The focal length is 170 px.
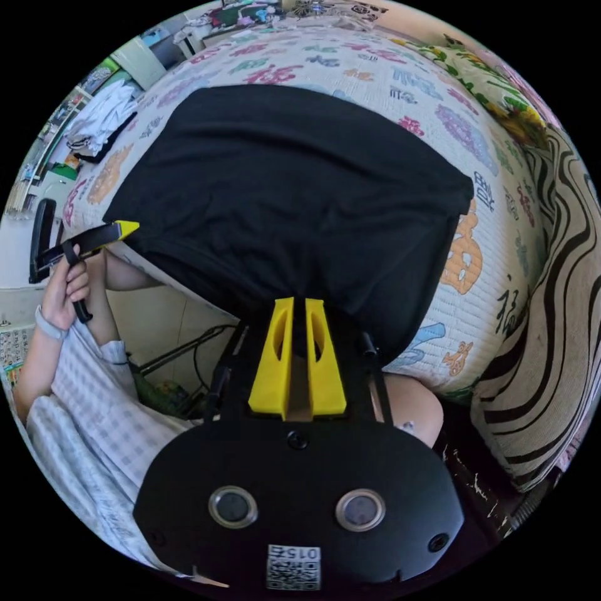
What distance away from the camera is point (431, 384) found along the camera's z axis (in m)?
0.178

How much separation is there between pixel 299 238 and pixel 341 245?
3.9cm

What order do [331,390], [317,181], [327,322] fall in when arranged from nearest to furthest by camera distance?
[331,390] < [327,322] < [317,181]

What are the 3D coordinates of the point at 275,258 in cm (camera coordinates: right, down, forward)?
(-2.3, -4.3, 15.8)

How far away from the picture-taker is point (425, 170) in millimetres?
128

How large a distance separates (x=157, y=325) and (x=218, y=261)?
2.793 feet

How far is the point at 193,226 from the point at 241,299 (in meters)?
0.100

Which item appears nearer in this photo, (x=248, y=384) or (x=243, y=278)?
(x=248, y=384)

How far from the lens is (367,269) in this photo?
14.9 cm

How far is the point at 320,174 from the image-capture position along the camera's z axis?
0.469 ft

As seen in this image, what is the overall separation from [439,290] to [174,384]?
103.4 centimetres

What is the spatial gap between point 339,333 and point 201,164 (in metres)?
0.235

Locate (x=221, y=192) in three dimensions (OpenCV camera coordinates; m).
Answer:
(-0.084, -0.120, 0.152)

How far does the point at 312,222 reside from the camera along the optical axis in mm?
151

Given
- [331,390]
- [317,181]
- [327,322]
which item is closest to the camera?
[331,390]

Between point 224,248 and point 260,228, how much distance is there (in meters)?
0.042

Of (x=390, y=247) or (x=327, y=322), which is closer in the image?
(x=327, y=322)

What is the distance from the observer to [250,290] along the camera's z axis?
0.548ft

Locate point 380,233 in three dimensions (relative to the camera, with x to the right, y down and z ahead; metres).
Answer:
(0.075, -0.067, 0.144)

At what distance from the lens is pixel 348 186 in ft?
0.470

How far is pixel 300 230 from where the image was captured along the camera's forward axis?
15.3 centimetres

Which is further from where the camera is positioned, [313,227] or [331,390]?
[313,227]

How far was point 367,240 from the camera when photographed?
0.146m
